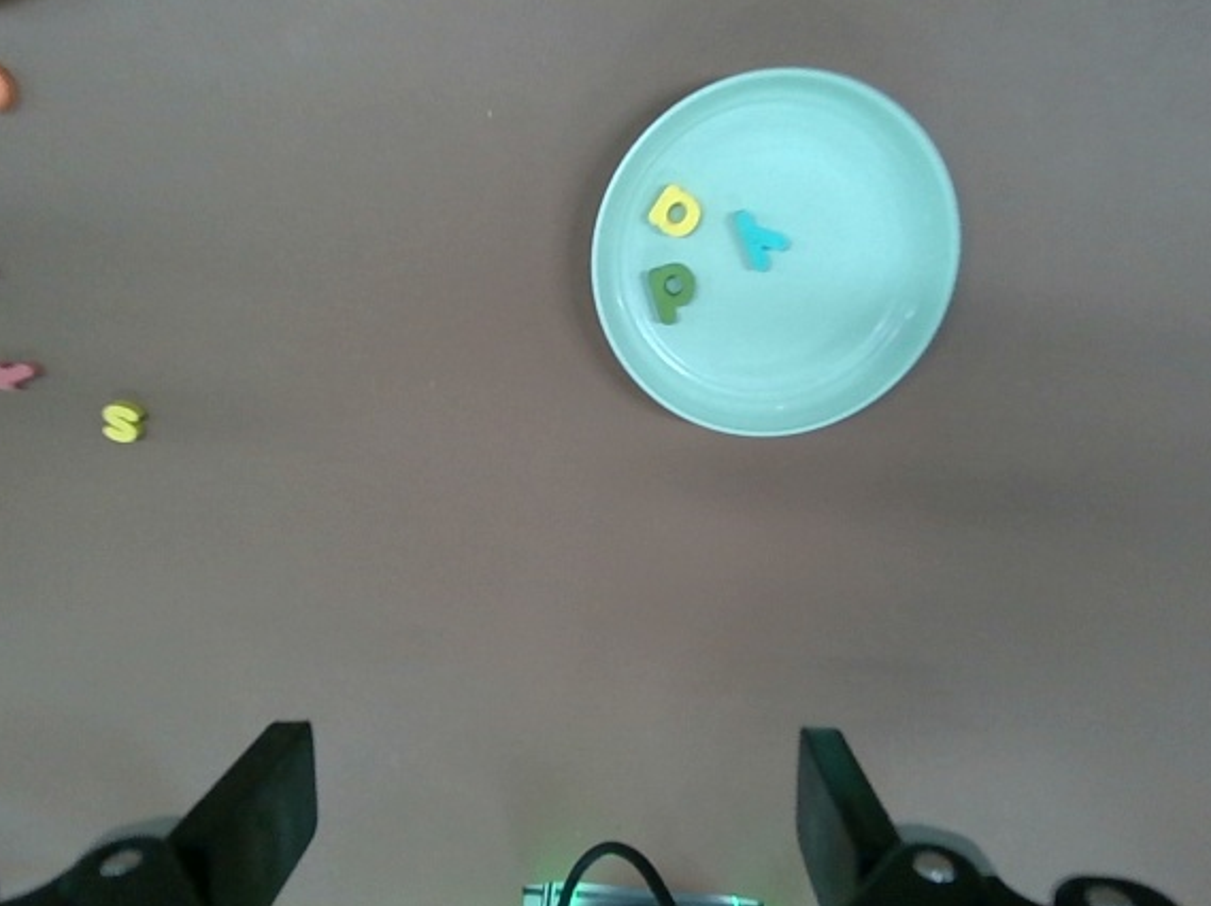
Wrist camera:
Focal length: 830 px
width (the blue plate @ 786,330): 20 centimetres
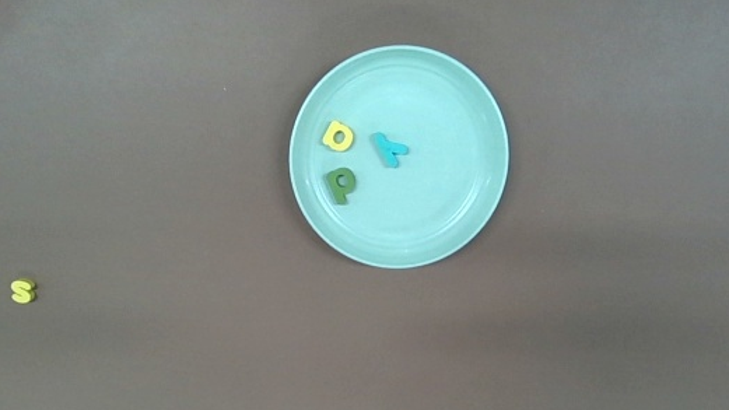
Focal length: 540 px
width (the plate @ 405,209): 20 centimetres
